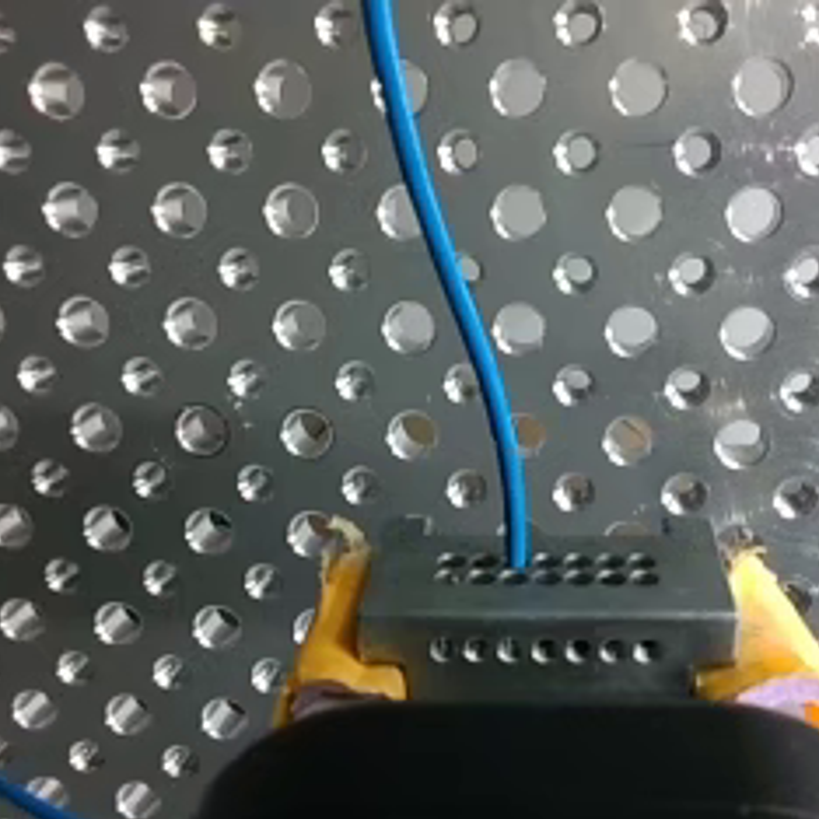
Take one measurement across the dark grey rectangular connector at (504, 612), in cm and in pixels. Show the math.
True size ~ 4.3 cm
Opposite edges: (361, 614), (732, 609)
Size in the image = sqrt((732 - 361)**2 + (614 - 609)**2) = 371 px
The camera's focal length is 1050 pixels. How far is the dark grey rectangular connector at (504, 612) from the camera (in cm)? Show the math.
Distance from the camera = focal length * true size / size in the image = 1050 * 4.3 / 371 = 12.2 cm
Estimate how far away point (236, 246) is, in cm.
18.8
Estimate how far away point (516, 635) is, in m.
0.122
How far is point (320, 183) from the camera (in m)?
0.184
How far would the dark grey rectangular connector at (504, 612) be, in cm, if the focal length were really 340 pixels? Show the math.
Distance from the camera = focal length * true size / size in the image = 340 * 4.3 / 371 = 3.9 cm
